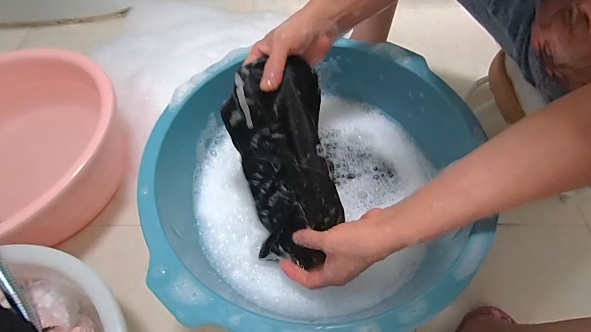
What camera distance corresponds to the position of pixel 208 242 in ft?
1.286

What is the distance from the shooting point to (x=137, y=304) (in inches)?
17.47

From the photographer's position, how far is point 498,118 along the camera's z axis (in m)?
0.486

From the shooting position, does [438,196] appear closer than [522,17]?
Yes

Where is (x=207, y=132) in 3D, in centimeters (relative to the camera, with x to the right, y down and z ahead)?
(-13.0, -4.9, 44.3)

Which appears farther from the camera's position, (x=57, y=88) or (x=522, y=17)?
(x=57, y=88)

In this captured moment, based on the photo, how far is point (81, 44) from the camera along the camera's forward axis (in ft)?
2.349

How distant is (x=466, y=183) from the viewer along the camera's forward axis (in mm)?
259

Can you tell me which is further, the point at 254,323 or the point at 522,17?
the point at 522,17

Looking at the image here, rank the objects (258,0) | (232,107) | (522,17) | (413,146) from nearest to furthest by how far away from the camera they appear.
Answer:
(232,107) → (522,17) → (413,146) → (258,0)

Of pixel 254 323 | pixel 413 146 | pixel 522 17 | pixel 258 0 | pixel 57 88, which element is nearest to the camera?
pixel 254 323

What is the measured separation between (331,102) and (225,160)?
0.646ft

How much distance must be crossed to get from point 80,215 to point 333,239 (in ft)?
1.408

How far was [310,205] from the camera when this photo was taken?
0.332 meters

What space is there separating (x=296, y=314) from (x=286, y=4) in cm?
74.2

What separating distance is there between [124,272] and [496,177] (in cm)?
50.8

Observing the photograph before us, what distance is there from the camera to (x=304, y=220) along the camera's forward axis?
1.127 ft

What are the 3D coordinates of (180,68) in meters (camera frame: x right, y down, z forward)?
(-0.249, -0.212, 0.647)

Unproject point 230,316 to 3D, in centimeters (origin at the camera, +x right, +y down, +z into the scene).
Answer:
(-5.6, 13.1, 25.9)

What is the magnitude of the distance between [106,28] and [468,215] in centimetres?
86.8

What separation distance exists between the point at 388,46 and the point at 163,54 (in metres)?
0.496

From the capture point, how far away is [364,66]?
44.0 centimetres

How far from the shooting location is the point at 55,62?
0.540 m
